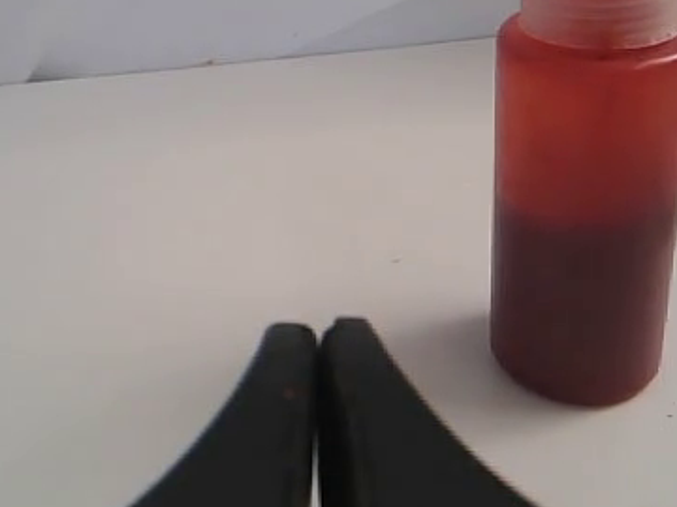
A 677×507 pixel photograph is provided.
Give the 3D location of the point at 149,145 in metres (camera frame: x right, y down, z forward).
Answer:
(-0.122, -0.069, 0.588)

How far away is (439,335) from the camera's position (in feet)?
1.380

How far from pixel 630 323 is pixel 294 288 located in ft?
0.534

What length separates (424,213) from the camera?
19.78 inches

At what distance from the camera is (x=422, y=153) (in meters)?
0.556

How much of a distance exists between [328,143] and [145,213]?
12.5cm

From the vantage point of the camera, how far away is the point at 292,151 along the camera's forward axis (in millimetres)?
569

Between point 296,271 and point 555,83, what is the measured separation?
19.5cm

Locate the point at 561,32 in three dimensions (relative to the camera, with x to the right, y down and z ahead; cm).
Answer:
(7.4, -7.4, 30.6)

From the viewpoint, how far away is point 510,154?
34.2 cm

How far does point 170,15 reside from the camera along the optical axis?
2.180ft

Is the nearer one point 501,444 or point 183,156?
point 501,444

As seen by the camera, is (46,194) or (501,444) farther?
(46,194)

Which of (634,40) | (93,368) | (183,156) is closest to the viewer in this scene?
(634,40)

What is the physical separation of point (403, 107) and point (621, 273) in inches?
11.46

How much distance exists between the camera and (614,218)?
331mm

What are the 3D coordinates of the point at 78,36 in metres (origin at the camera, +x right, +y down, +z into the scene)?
(-0.191, -0.159, 0.662)

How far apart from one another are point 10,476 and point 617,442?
234mm

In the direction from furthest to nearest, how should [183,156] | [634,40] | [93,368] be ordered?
[183,156], [93,368], [634,40]

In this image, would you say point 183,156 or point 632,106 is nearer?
point 632,106

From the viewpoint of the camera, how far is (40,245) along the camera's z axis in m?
0.499

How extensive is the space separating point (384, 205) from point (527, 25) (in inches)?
8.06

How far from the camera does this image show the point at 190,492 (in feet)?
0.255
